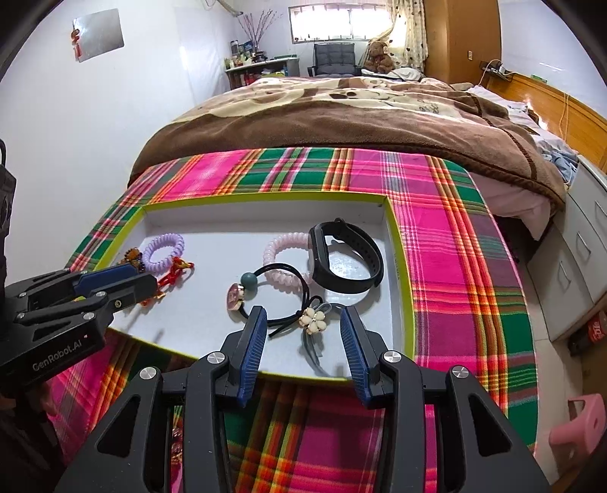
Less than 12 centimetres between the lens and the surface at (449,204)?
A. No B. Yes
A. No
Along the viewing direction, how far away is the surface at (145,247)?
A. 23.1 centimetres B. 15.1 centimetres
A. 23.1 centimetres
The surface at (301,337) is how far from the camera?
A. 70.9 centimetres B. 14.7 centimetres C. 6.7 centimetres D. 32.3 centimetres
B. 14.7 centimetres
Can you tell if the surface at (222,257) is closer to the camera than the surface at (110,317)?
A. Yes B. No
B. No
Compute the depth of the surface at (297,275) in camera coordinates.
A. 16.6 centimetres B. 10.9 centimetres C. 25.4 centimetres
A. 16.6 centimetres
